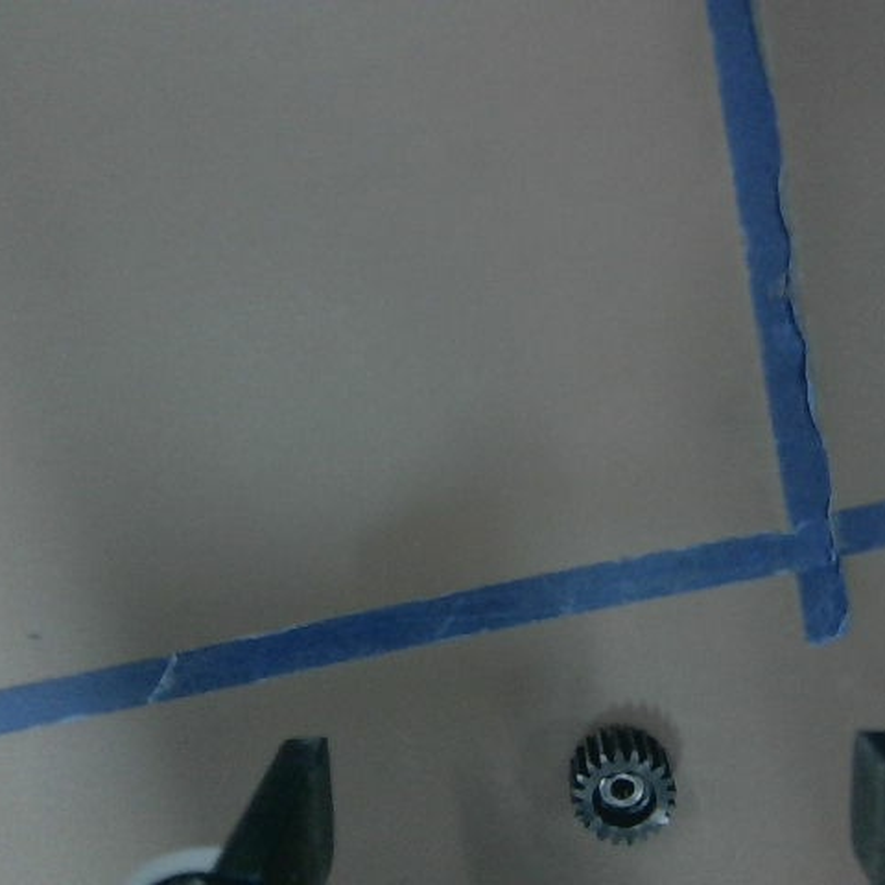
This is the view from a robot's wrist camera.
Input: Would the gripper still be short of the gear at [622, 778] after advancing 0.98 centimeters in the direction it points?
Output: Yes
